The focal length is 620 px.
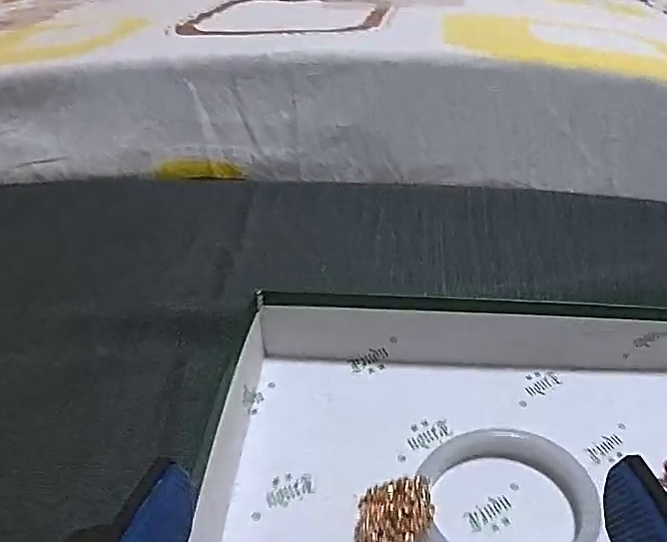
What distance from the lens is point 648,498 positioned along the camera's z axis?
8.9 cm

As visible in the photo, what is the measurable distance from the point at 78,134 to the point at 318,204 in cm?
23.5

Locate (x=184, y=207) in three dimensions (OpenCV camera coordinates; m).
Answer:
(-0.108, -0.046, 0.433)

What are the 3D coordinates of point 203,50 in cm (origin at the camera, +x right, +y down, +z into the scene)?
(-11.4, -18.9, 49.8)

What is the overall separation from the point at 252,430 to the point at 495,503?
9.8 cm

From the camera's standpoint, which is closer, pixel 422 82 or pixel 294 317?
pixel 294 317

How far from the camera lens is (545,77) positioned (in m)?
0.435

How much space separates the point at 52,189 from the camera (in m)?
0.470

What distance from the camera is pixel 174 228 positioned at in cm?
40.3

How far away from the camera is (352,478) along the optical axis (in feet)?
0.713

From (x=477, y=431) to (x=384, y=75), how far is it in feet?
1.022

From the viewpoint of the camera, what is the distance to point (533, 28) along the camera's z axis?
1.837 feet

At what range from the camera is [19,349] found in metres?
0.280

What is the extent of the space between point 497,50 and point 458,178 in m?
0.116

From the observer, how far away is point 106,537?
8.7 cm

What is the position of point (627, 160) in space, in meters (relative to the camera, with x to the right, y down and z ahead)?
(0.229, -0.090, 0.440)

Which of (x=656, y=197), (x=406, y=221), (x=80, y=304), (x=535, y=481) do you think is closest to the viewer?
(x=535, y=481)

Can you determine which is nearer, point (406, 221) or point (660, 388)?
point (660, 388)

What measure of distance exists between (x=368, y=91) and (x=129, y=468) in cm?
33.5

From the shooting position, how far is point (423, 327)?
25.8 centimetres

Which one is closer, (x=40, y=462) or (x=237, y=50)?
(x=40, y=462)

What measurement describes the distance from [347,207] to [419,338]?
7.17 inches

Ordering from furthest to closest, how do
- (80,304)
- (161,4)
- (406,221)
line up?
(161,4) > (406,221) > (80,304)
